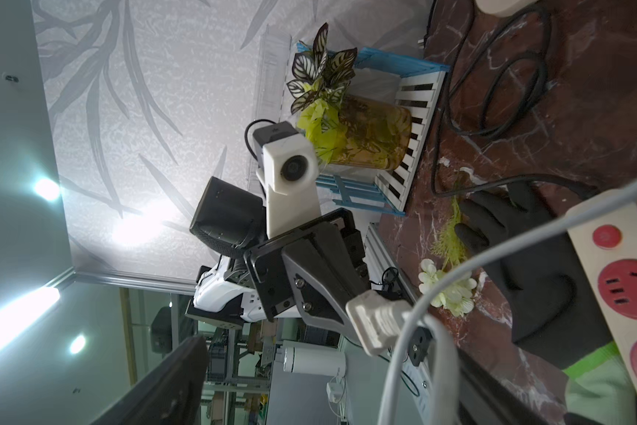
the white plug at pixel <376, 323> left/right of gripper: right
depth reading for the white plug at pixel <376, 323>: 5 in
